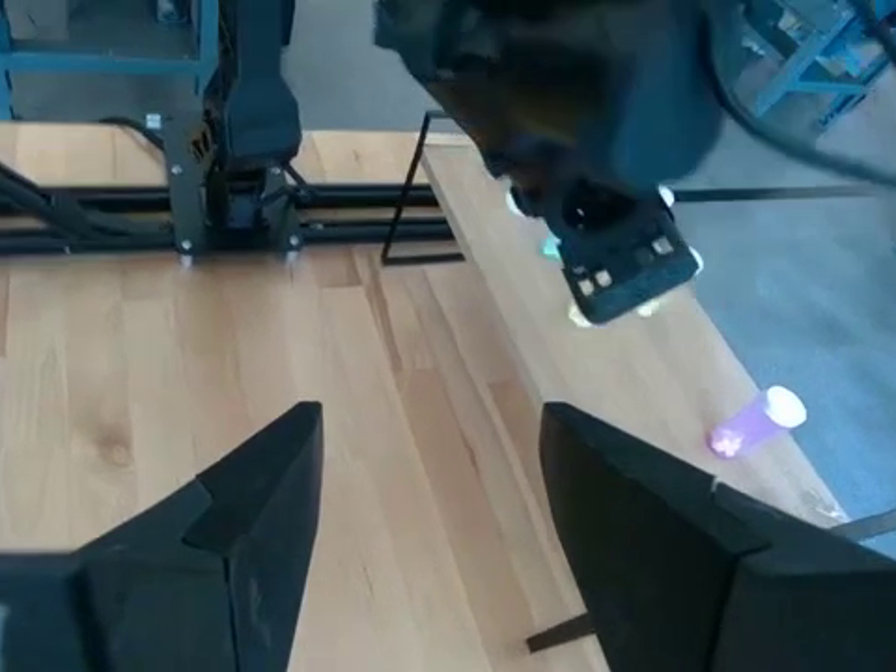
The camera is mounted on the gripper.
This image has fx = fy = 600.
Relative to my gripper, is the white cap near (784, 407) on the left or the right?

right

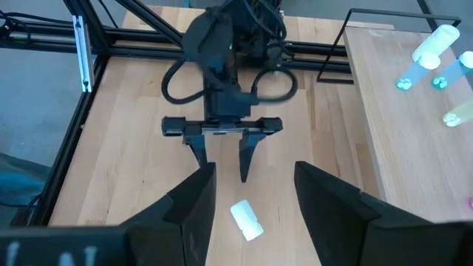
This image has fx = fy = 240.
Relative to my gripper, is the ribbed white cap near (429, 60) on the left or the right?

right

